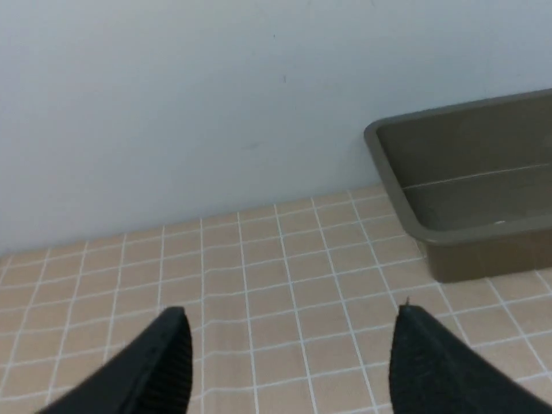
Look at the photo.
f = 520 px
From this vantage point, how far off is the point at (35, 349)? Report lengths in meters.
Roughly 0.525 m
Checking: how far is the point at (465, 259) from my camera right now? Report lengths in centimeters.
Roughly 48.2 cm
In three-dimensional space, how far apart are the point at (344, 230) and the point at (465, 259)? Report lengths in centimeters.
Roughly 16.1 cm
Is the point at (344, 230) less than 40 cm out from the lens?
No
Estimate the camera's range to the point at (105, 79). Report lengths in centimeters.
Roughly 55.8 cm
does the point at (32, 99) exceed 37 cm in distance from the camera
Yes
